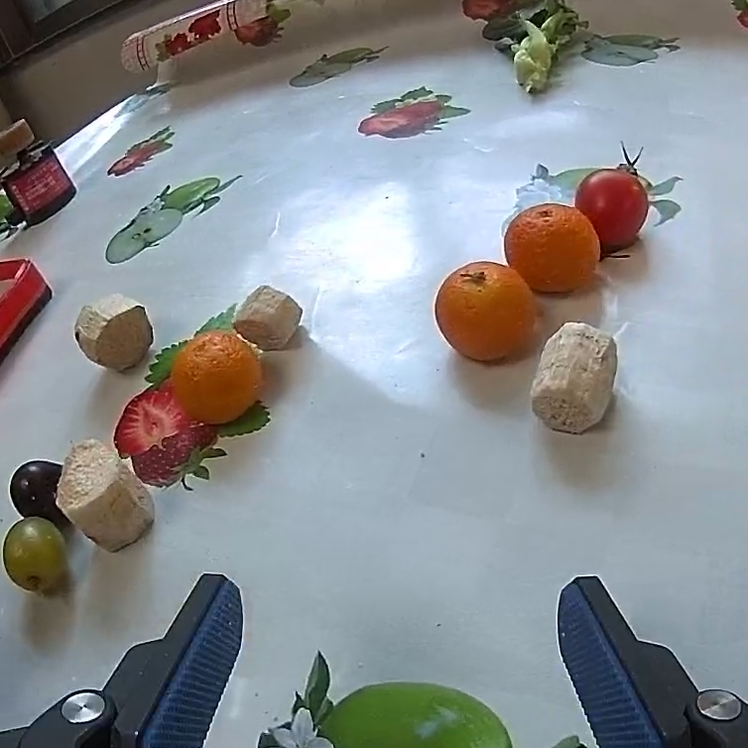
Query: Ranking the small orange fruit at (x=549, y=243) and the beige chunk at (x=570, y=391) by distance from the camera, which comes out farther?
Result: The small orange fruit.
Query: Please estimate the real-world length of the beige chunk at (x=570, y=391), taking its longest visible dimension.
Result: Roughly 0.034 metres.
